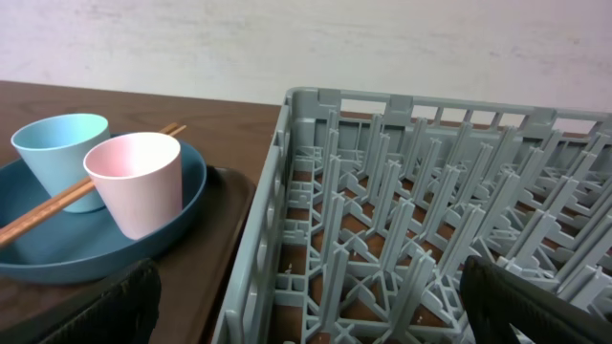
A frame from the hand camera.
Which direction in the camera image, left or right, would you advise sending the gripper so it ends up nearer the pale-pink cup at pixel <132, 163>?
left
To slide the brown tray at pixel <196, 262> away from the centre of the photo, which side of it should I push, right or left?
right
